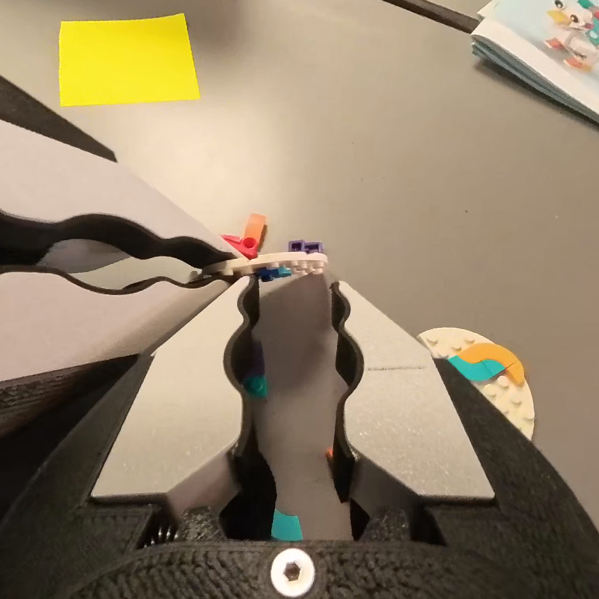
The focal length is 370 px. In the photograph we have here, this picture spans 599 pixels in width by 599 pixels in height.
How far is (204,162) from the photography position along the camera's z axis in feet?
0.672

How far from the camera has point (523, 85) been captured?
0.888ft

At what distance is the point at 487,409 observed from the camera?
79 millimetres

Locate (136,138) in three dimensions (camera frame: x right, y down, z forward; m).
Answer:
(-0.090, -0.088, 0.206)

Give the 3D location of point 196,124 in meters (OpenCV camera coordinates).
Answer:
(-0.060, -0.100, 0.216)

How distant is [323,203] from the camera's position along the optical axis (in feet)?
0.661

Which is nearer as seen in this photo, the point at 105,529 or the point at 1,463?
the point at 105,529

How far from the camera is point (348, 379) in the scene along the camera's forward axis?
0.348 ft

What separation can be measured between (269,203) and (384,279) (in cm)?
7.2

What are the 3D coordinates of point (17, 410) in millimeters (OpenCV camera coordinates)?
(-65, 25, 82)

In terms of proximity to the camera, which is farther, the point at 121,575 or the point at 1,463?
the point at 1,463

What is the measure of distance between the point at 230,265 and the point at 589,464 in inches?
6.76

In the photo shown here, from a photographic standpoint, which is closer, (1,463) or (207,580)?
(207,580)

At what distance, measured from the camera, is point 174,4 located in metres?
0.264

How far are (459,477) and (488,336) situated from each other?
129mm

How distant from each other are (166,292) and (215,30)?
227 mm

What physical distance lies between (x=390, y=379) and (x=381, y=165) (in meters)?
0.166

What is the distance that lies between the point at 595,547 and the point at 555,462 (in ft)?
0.395

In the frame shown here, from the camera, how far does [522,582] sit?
51 mm

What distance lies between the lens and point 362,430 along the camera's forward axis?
0.243 ft

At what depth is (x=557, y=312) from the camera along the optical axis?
188 millimetres
